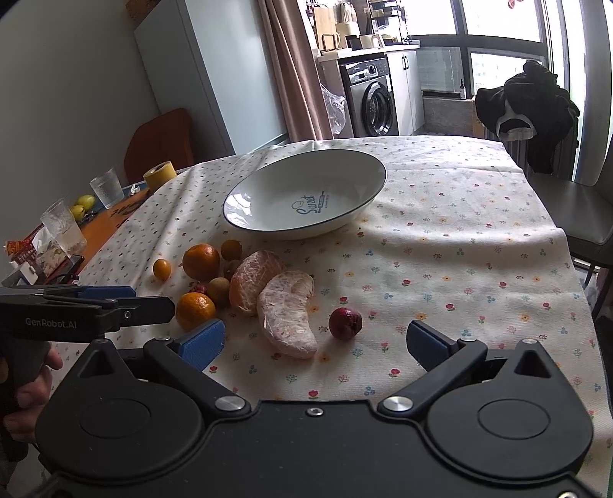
If this photo were mirrored top-to-bottom, would the red fruit at (343, 324) appear on the right or left of the yellow tape roll at (158, 175)?
a. right
b. left

a.

Scanning the photo from the right edge inward, does the red fruit at (343, 324) show up later than the yellow tape roll at (158, 175)?
a. no
b. yes

a.

Does the red fruit at (343, 324) miss out on being the less distant of it and the yellow tape roll at (158, 175) from the lens?
a. yes
b. no

b.

A graduated filter darkens the photo progressively toward its top edge. Which of the red fruit at (343, 324) or the yellow tape roll at (158, 175) gets darkened more?
a. the red fruit
b. the yellow tape roll

b.

